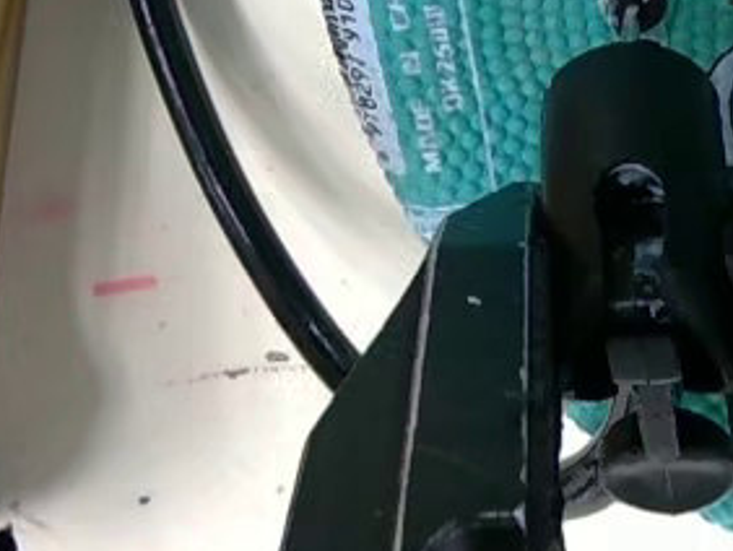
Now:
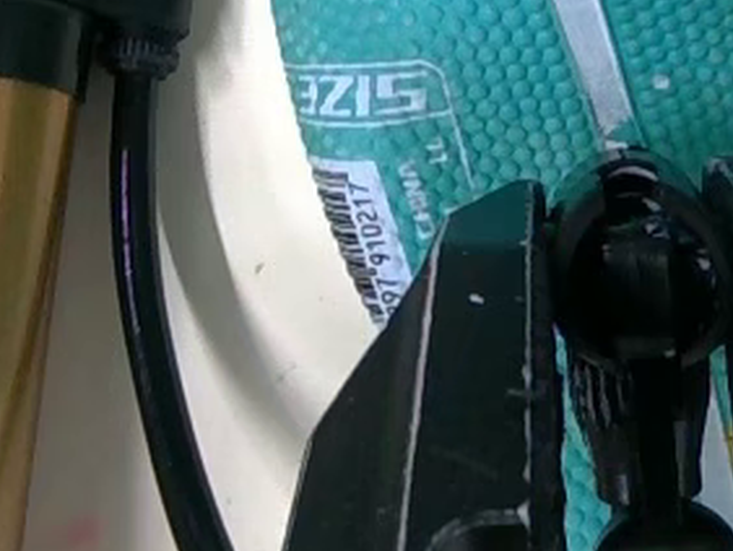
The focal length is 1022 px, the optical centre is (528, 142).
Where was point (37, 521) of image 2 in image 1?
[14, 193]
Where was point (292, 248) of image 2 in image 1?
out of view
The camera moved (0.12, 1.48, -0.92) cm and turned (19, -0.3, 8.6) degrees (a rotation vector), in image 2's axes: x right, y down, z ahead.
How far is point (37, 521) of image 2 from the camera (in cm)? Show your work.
In image 1: (14, 193)
Lens distortion: too large to triangulate
Depth ~ 17.9 cm
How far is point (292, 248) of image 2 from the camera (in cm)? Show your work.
In image 1: out of view, so can't triangulate
Depth ~ 19.1 cm
